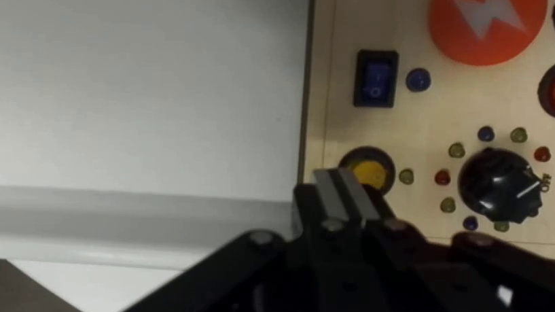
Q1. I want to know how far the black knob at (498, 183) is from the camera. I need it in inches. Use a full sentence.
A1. The camera is separated from the black knob at (498, 183) by 7.4 inches.

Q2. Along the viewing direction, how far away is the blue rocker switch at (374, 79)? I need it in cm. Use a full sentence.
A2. The distance from the camera to the blue rocker switch at (374, 79) is 19.1 centimetres.

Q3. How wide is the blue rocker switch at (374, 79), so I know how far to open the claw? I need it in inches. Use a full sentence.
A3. The true width of the blue rocker switch at (374, 79) is 0.6 inches.

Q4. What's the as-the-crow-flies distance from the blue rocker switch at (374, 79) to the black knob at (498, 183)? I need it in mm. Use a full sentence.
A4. Between the blue rocker switch at (374, 79) and the black knob at (498, 183), the distance is 61 millimetres.

